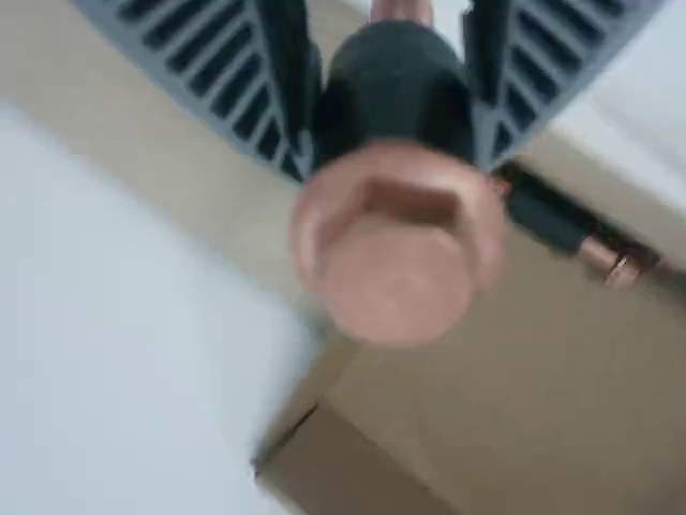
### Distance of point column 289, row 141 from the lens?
I'd estimate 8.6 cm.

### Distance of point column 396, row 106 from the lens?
I'd estimate 7.9 cm.

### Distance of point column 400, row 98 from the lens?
I'd estimate 8.0 cm.

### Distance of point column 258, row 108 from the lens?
I'd estimate 7.9 cm.

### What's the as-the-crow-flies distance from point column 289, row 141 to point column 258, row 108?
Close to 0.9 cm.

